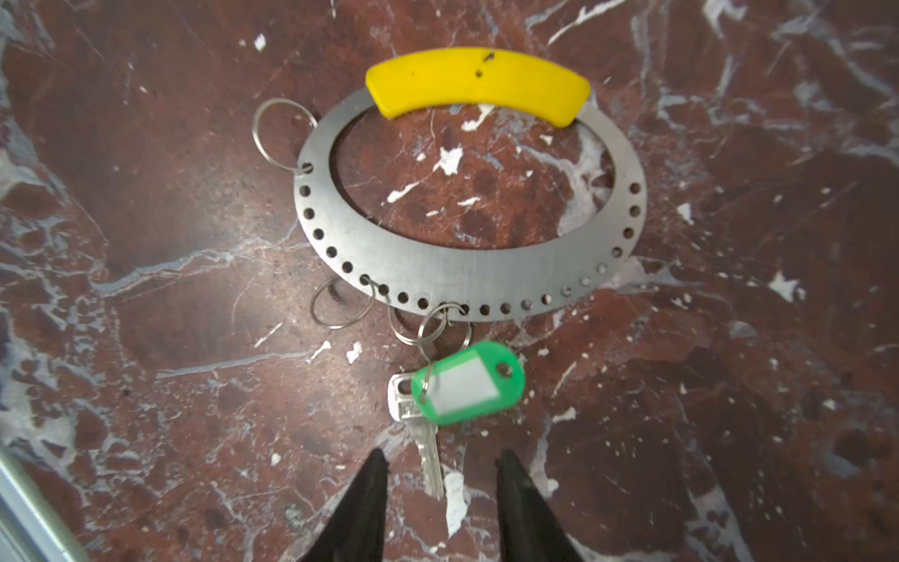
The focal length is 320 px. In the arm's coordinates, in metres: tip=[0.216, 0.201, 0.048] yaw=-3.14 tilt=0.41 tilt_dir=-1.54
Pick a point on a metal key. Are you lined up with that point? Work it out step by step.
Metal key: at (401, 403)
Going straight down, the gripper lands at: (435, 419)
Error right in the picture: about -0.014 m
Error up in the picture: about 0.002 m
Picture right, in the arm's axes = (cos(yaw), sin(yaw)) = (cos(-3.14), sin(-3.14)) = (-1.000, -0.002)
Picture up, in the arm's axes = (-sin(yaw), cos(yaw)) = (0.002, -1.000)
Move = error right * picture right + error up * picture up = -0.014 * (-1.000, -0.002) + 0.002 * (0.002, -1.000) = (0.014, -0.002) m
Goal = tip + move = (0.216, 0.201) + (0.014, -0.002) = (0.230, 0.199) m
Length of the move = sqrt(0.014^2 + (-0.002)^2) = 0.014 m
Lined up (within 0.02 m)? 0.014 < 0.02, so yes
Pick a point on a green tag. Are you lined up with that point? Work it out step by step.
Green tag: at (475, 385)
Going straight down, the gripper lands at: (435, 419)
Error right in the picture: about 0.015 m
Error up in the picture: about 0.013 m
Picture right, in the arm's axes = (cos(yaw), sin(yaw)) = (cos(-3.14), sin(-3.14)) = (-1.000, -0.002)
Picture up, in the arm's axes = (-sin(yaw), cos(yaw)) = (0.002, -1.000)
Move = error right * picture right + error up * picture up = 0.015 * (-1.000, -0.002) + 0.013 * (0.002, -1.000) = (-0.015, -0.013) m
Goal = tip + move = (0.216, 0.201) + (-0.015, -0.013) = (0.201, 0.188) m
Length of the move = sqrt((-0.015)^2 + (-0.013)^2) = 0.01985 m
Lined up (within 0.02 m)? 0.01985 < 0.02, so yes
